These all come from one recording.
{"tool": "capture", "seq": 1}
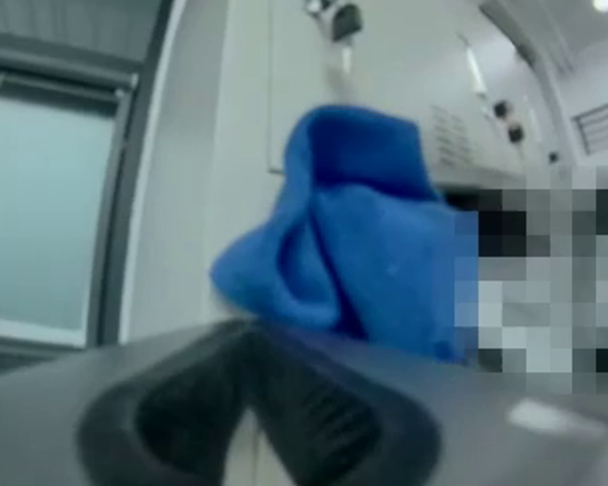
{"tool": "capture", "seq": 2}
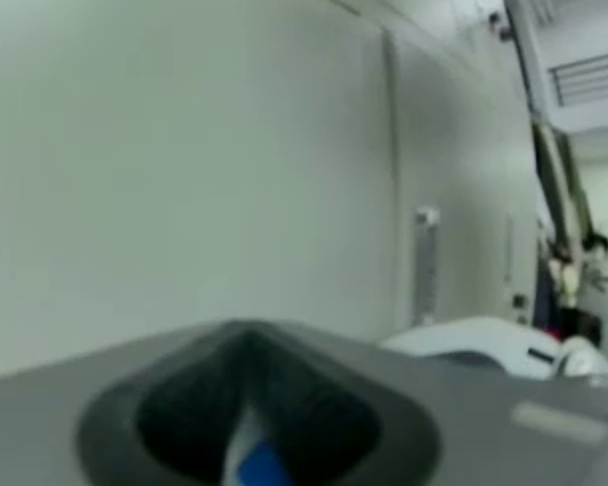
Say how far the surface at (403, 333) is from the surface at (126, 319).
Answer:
approx 14.7 centimeters
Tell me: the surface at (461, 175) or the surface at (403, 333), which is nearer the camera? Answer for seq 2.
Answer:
Should be the surface at (403, 333).
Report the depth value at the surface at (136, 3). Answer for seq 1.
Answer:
79.2 centimeters from the camera.
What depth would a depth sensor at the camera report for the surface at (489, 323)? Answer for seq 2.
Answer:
Its depth is about 16.2 centimeters.
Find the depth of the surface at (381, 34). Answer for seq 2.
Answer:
About 20.6 centimeters.
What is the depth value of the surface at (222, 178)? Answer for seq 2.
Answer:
The depth is 13.2 centimeters.
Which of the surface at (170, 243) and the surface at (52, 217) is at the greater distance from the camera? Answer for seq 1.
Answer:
The surface at (52, 217), I'd say.
